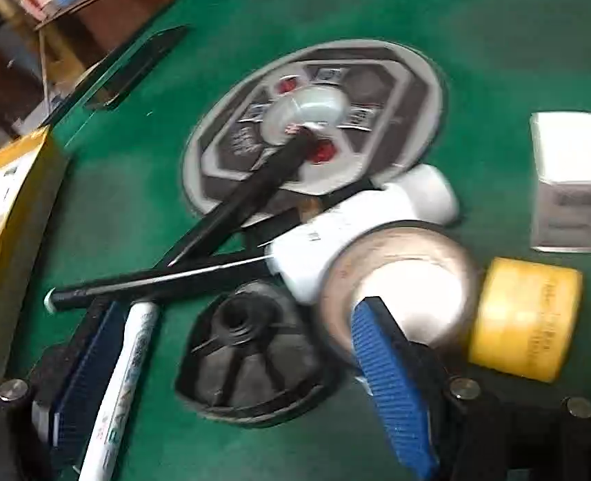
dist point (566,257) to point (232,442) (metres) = 0.160
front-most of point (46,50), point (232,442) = point (232,442)
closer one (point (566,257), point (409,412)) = point (409,412)
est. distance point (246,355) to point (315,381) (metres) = 0.030
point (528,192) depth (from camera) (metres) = 0.181
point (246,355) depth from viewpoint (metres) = 0.165
